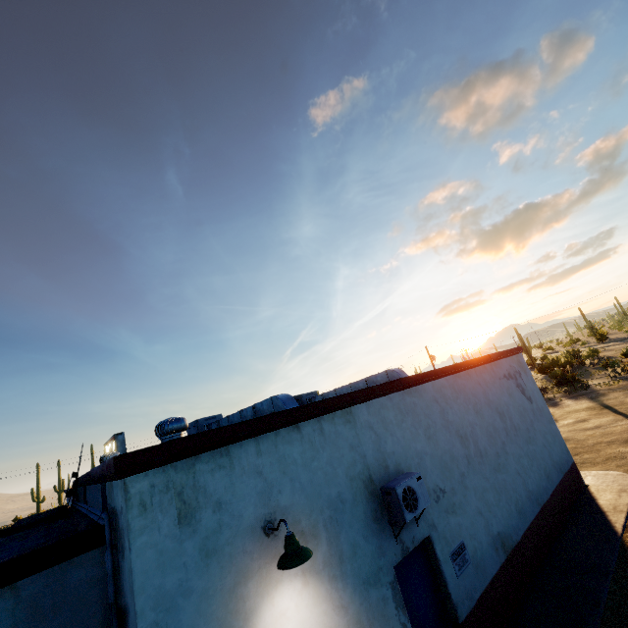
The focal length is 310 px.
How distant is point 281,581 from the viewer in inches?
162

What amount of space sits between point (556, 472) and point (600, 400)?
17.7 m

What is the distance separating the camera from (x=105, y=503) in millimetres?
4750

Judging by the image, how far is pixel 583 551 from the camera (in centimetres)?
761

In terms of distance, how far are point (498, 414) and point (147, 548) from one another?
9367 millimetres

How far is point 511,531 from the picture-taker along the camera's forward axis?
24.3 ft

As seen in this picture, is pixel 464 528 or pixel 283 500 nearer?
pixel 283 500

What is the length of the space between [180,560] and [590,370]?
48418 millimetres

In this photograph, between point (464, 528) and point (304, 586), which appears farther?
point (464, 528)

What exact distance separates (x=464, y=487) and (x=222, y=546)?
5.61 m

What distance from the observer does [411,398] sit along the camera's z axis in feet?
23.7

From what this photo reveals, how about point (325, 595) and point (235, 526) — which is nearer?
point (235, 526)

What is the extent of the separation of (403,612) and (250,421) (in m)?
3.93

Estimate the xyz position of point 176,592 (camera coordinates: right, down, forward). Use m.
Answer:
(-1.52, 3.07, 3.47)

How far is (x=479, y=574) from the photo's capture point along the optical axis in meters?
6.25

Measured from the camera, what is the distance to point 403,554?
212 inches

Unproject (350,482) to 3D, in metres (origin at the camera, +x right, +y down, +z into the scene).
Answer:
(0.63, 2.87, 5.36)

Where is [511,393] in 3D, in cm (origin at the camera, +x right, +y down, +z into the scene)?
(652, 264, 1036)

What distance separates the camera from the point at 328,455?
5305mm

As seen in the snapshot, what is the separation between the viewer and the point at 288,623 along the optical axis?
3980 millimetres

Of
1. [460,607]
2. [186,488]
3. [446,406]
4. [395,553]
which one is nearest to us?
[186,488]

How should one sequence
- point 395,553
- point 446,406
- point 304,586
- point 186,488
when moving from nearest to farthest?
point 186,488 → point 304,586 → point 395,553 → point 446,406

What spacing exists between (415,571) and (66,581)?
538 centimetres
